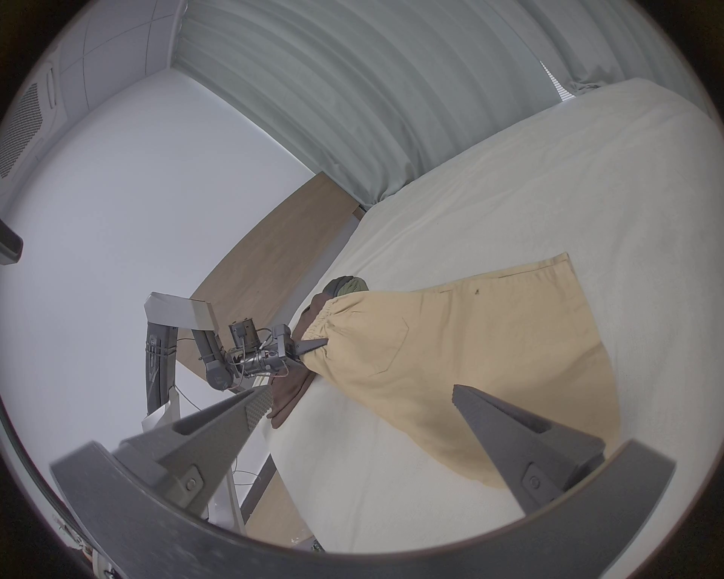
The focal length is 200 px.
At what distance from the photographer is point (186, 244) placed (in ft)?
2.64

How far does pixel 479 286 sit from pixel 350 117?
1257mm

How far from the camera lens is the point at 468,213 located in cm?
44.2

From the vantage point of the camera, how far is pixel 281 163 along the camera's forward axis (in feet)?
3.94

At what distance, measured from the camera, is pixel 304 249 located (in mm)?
1139

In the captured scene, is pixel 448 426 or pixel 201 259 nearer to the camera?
pixel 448 426

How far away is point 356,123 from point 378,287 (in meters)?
1.09

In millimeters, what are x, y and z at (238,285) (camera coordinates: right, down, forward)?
(-627, -24, 898)

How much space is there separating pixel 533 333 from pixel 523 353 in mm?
26

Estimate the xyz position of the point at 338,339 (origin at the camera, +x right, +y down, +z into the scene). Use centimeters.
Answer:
(-4.1, 9.1, 35.3)

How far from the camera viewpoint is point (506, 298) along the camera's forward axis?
22.5cm

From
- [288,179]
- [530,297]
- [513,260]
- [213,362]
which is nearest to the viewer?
[530,297]

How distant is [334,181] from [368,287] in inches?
44.34

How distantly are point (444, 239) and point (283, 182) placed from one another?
3.967ft

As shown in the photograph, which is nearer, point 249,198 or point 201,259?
point 201,259

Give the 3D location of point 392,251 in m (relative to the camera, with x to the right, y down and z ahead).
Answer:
(0.104, -0.129, 0.637)

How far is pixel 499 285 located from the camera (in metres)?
0.25

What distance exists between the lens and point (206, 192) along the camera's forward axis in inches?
35.12

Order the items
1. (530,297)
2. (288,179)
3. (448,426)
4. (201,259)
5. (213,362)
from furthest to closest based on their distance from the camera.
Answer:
(288,179) > (201,259) > (213,362) > (530,297) > (448,426)

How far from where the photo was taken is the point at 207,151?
0.91 metres

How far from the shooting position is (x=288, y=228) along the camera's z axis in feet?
3.64

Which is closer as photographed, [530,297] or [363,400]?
[530,297]

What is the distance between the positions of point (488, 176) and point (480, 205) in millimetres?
172
